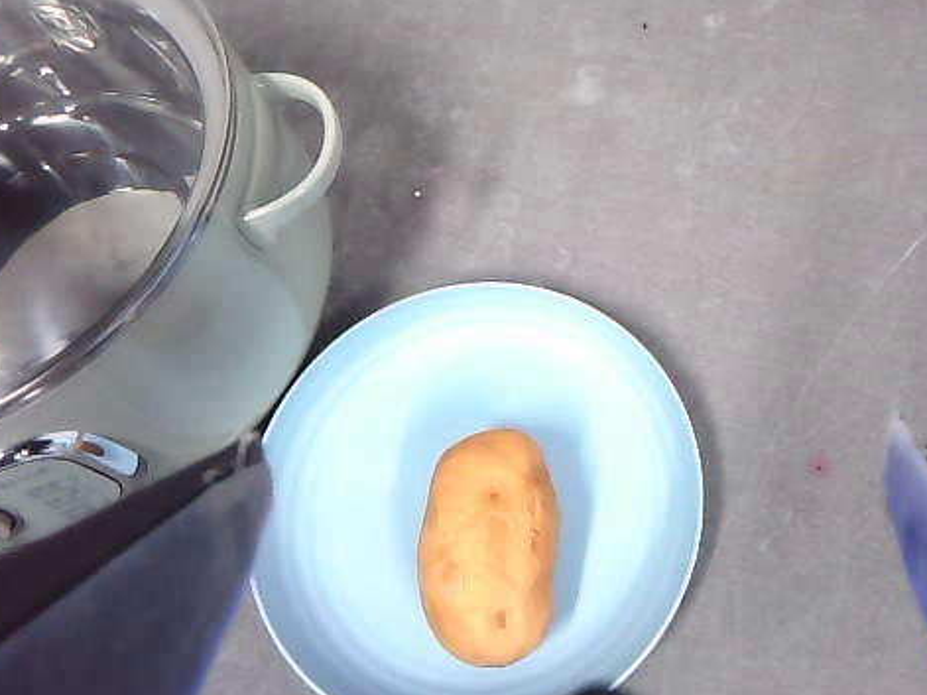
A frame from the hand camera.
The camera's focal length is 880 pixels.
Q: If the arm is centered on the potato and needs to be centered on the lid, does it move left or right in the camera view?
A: Left
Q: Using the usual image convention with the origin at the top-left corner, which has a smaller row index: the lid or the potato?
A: The lid
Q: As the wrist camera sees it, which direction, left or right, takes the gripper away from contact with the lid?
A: Right
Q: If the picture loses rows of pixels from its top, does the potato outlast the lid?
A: Yes
